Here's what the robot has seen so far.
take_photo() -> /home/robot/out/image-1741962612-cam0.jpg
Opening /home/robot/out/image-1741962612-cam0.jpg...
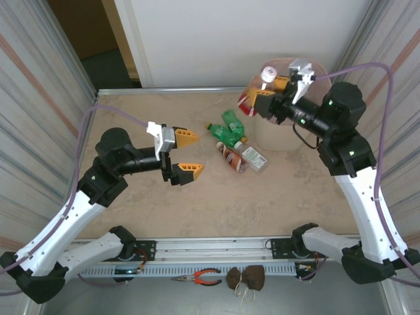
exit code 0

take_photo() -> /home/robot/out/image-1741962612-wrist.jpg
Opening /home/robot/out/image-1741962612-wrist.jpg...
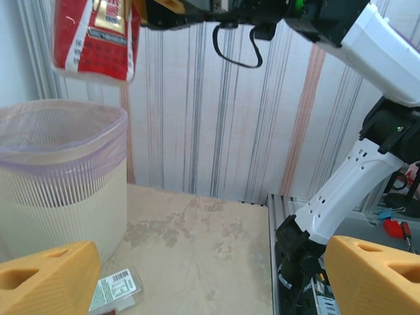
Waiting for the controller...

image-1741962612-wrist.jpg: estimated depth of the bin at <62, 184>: 385 mm
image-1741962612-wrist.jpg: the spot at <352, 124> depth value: 693 mm
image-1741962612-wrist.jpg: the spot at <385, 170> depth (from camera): 394 mm
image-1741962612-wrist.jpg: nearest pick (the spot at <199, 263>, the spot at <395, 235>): the spot at <199, 263>
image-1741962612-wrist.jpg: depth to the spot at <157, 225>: 669 mm
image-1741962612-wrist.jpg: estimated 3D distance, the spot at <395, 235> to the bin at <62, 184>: 807 mm
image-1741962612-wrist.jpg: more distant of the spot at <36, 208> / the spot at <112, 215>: the spot at <112, 215>
